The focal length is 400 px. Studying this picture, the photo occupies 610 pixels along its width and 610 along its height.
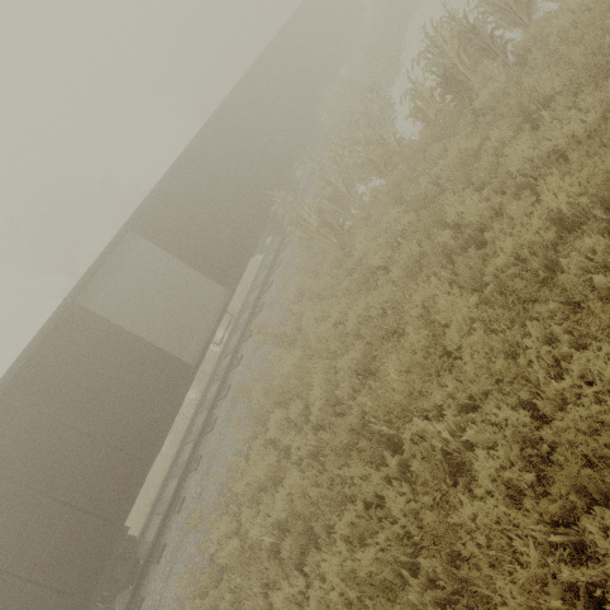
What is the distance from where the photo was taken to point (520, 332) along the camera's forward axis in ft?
14.4

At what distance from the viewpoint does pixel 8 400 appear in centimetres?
790

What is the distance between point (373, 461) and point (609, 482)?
9.01 feet

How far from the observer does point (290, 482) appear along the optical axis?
623 cm

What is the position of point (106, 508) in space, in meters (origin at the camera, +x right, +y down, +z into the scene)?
(-4.17, 4.26, 8.11)

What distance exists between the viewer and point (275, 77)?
61.6ft

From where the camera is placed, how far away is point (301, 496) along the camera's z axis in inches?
240

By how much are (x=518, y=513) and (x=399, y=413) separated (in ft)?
6.03

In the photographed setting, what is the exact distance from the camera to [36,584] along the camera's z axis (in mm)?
6973

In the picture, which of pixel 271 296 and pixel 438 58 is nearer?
pixel 438 58

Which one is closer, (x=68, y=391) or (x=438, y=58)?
(x=68, y=391)

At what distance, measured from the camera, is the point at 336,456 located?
603 centimetres

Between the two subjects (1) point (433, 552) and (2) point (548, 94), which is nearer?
(1) point (433, 552)

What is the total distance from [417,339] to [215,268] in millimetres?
8207

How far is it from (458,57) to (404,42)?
50.3ft

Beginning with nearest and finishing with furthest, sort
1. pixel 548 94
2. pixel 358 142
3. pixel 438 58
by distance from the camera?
pixel 548 94 < pixel 438 58 < pixel 358 142

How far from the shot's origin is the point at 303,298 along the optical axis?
11736mm

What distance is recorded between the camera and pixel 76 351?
356 inches

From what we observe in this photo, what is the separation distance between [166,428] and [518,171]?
28.3 ft

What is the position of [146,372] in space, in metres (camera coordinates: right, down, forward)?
(-3.97, 1.69, 9.74)

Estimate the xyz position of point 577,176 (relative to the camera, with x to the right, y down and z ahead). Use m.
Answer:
(3.04, -1.44, 4.84)

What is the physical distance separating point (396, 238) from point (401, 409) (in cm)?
439

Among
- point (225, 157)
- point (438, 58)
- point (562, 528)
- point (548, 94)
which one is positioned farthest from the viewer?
point (225, 157)
